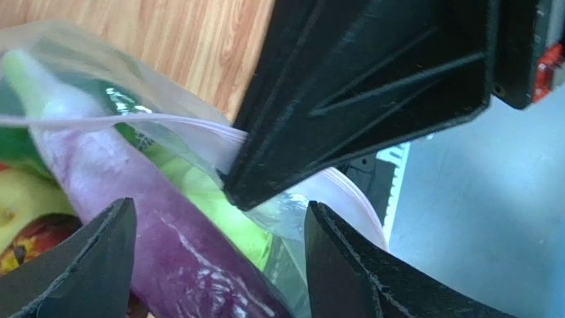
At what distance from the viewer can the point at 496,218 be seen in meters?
0.69

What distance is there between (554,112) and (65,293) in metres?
0.81

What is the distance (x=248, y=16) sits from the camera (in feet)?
1.70

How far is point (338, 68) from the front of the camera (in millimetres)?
138

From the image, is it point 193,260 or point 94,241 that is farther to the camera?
point 193,260

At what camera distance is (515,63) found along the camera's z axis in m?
0.15

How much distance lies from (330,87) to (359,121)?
22 mm

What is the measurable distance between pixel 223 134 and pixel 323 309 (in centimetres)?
5.8

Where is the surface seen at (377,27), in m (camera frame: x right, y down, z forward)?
(0.024, -0.033, 0.136)

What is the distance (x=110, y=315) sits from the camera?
0.11 m

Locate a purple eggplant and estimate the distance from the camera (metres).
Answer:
[184,253], 0.168 metres

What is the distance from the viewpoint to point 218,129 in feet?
0.50

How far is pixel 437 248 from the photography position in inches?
25.01

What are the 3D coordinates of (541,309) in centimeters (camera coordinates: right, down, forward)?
(33.6, 19.7, 73.4)

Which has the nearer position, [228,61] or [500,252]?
[228,61]

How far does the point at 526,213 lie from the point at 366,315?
71.3 centimetres

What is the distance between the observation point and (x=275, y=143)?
14.7 cm

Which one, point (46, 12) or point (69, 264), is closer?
point (69, 264)

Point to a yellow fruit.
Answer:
(6, 204)
